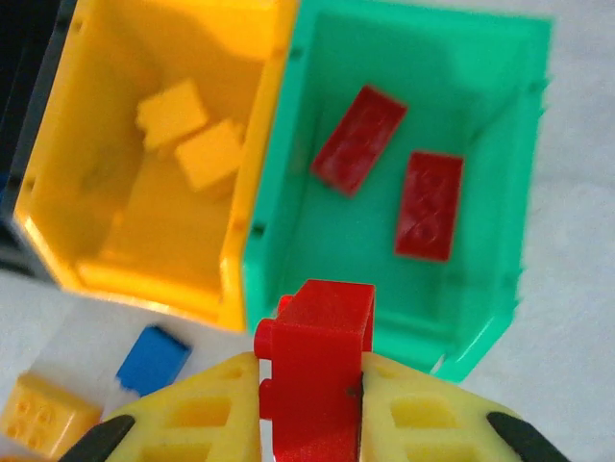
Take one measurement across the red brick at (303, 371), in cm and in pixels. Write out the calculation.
Physical size ≈ 1.9 cm
Edges: (270, 368), (361, 377)
Size in pixels = √((361 - 270)² + (377 - 368)²) = 91 px
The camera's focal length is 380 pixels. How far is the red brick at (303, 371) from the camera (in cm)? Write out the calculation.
Depth = focal length · physical size / size in pixels = 380 · 1.9 / 91 = 7.9 cm
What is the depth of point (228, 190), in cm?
24.9
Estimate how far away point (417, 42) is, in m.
0.194
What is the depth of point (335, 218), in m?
0.248
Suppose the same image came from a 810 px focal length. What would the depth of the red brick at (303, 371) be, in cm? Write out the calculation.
Depth = focal length · physical size / size in pixels = 810 · 1.9 / 91 = 16.9 cm
